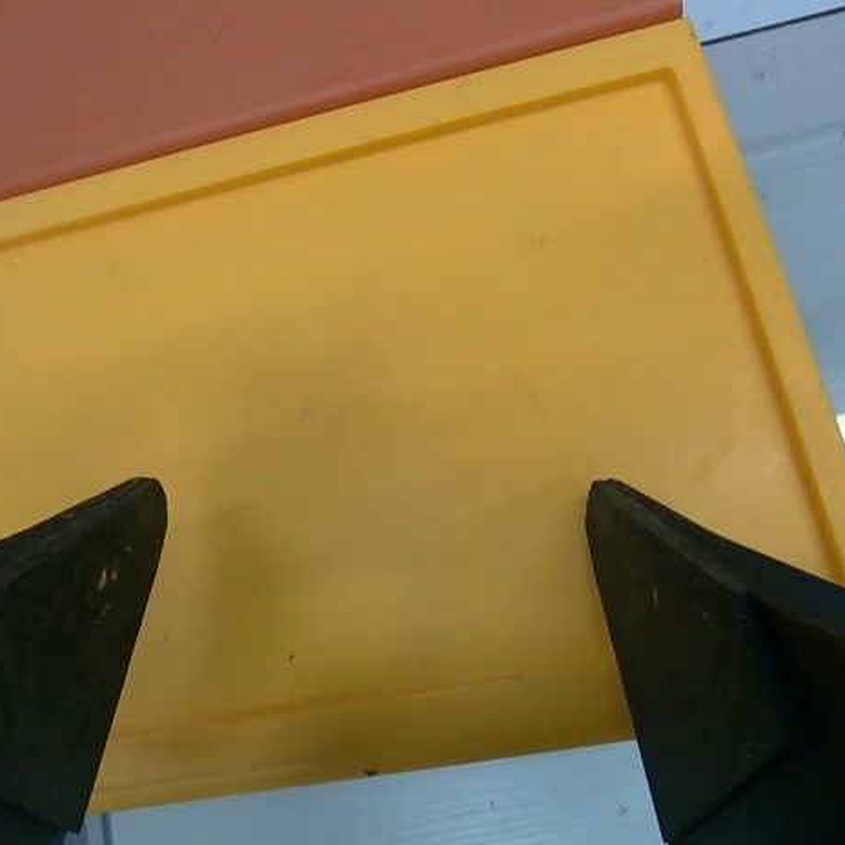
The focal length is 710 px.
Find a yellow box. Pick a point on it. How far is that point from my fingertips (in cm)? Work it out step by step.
Where the fingertips would meet: at (373, 496), depth: about 14.9 cm
Yellow box: at (374, 326), depth: about 17.5 cm
Ahead = object depth - fingertip depth = 17.5 - 14.9 = 2.6 cm
Right of the fingertips: about -0.1 cm
Down from the fingertips: about -3.9 cm
Straight-line distance = sqrt(ahead^2 + right^2 + down^2) = sqrt(2.6^2 + (-0.1)^2 + (-3.9)^2) = 4.7 cm
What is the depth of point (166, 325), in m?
0.186
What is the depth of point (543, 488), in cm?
15.7
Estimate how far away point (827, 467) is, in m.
0.144
